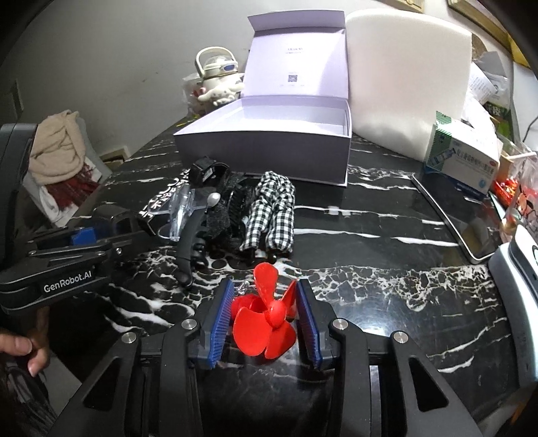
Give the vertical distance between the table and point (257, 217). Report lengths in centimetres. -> 2.3 cm
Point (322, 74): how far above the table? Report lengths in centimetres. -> 10.7 cm
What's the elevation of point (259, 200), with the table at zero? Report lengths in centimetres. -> 2.6 cm
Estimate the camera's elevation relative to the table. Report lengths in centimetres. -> 12.9 cm
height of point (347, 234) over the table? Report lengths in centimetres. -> 0.0 cm
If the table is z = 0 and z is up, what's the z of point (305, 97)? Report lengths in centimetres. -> 5.8 cm
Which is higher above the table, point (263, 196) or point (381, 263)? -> point (263, 196)
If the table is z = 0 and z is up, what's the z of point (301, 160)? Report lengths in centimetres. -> 2.5 cm
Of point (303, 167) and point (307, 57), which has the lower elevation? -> point (303, 167)
